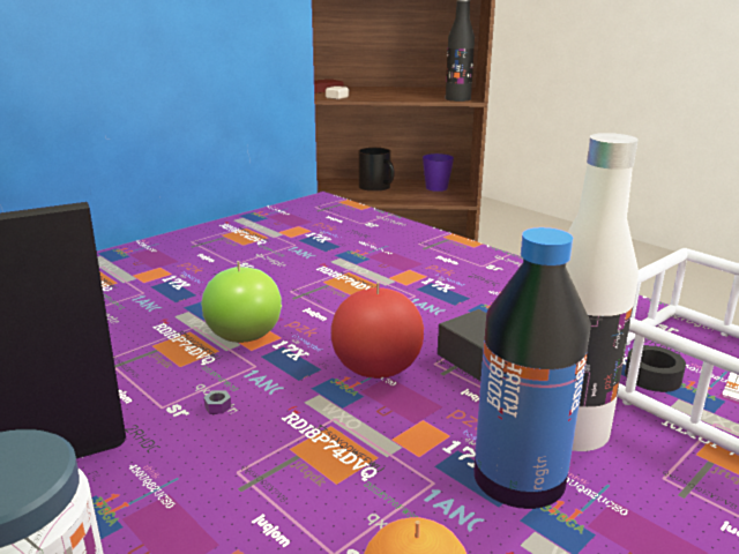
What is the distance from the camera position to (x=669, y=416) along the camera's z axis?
537 millimetres

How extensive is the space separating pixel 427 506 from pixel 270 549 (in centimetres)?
10.8

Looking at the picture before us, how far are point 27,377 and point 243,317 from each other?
0.688ft

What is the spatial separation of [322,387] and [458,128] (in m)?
1.328

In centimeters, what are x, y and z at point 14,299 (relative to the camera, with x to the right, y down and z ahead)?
(-21.7, 1.4, 41.4)

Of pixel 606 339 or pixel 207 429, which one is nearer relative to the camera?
pixel 606 339

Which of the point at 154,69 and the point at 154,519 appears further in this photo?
the point at 154,69

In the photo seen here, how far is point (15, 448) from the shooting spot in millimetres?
301

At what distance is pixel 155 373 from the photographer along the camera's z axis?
2.000 ft

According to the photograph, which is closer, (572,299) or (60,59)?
(572,299)

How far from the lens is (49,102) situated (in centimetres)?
81.3

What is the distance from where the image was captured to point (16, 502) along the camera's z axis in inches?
10.63

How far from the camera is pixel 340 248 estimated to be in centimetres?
88.9

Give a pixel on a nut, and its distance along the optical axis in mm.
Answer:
(217, 402), 551 mm

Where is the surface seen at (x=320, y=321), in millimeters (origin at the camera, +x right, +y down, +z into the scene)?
(-51, 46, 702)

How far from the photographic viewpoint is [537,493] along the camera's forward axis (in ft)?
1.478

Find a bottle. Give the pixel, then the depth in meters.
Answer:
(604, 279), 0.455 meters

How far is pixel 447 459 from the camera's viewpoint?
502mm

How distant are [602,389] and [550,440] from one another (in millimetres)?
81
